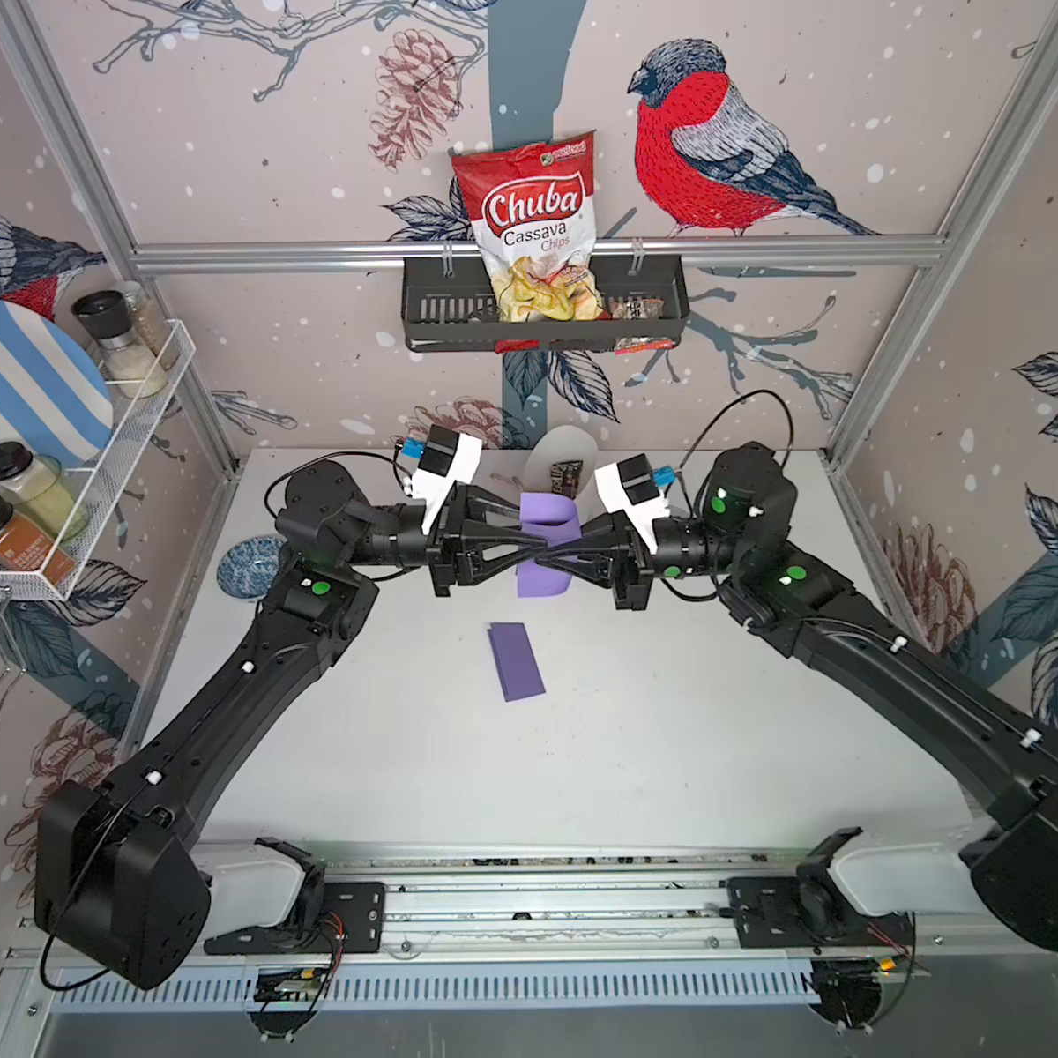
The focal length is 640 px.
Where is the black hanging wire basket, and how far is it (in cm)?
(645, 304), 92.5 cm
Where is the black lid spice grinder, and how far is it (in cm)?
(108, 315), 79.6 cm
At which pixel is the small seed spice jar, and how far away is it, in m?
(146, 324), 0.863 m
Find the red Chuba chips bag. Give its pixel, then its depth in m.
(531, 204), 0.810 m
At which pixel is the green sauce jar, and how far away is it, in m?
(63, 518), 0.674 m
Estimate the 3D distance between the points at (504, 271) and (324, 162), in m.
0.291
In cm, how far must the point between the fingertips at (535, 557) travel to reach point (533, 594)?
4.7
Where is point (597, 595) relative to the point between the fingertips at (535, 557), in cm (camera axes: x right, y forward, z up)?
6.0, 0.4, -3.7
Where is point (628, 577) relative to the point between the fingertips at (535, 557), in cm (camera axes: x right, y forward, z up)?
8.8, -0.8, -1.9
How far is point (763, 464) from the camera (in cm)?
55.4
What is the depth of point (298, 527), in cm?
51.3
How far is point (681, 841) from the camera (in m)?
0.808
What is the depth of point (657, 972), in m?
0.717
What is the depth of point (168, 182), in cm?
90.2
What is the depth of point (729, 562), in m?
0.592
